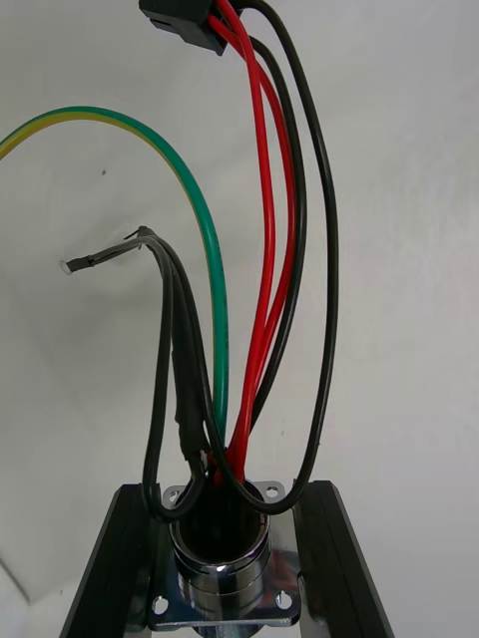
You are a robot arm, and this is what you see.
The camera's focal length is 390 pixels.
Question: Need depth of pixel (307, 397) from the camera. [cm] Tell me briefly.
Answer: Looks like 21.4 cm.

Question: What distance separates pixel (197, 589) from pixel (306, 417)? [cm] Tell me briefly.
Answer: Approximately 14.3 cm.

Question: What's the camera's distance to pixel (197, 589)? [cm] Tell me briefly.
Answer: 8.2 cm or so.

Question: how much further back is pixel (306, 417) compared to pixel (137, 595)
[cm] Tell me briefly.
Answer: About 14.1 cm further away.

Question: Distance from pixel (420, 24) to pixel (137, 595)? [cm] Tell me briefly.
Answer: It comes to 22.0 cm.

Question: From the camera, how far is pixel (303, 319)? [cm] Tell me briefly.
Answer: 20.2 cm from the camera.

